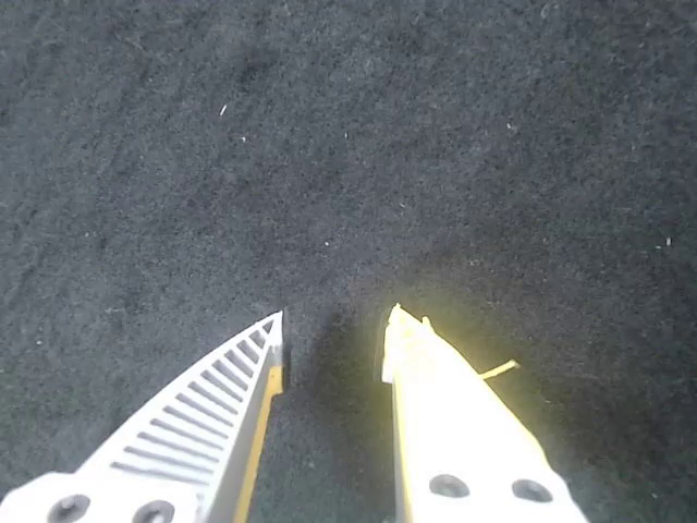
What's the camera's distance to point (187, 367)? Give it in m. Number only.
0.139
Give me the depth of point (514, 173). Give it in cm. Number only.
13.1
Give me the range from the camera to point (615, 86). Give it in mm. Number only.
130
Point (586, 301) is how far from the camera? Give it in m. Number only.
0.126
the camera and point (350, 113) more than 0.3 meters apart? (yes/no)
no
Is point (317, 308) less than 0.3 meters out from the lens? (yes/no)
yes
